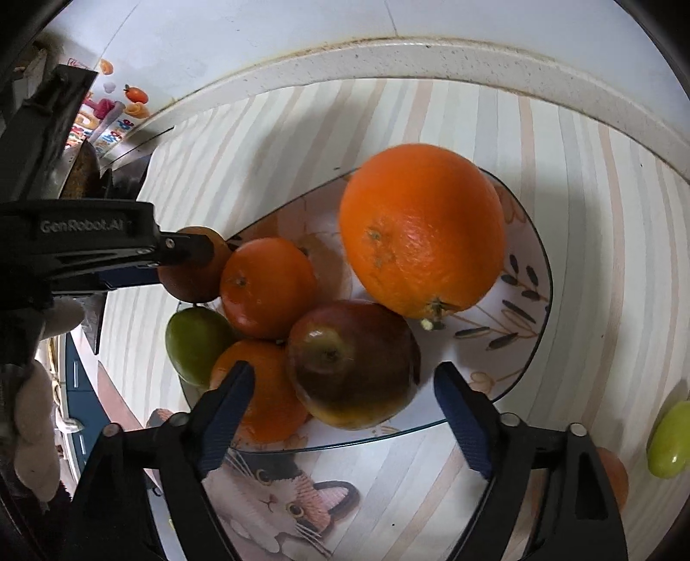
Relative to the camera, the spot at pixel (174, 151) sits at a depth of 32 cm.
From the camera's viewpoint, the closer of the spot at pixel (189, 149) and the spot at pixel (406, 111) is the spot at pixel (406, 111).
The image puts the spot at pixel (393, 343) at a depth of 10 cm.
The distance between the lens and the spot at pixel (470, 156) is 16 cm.
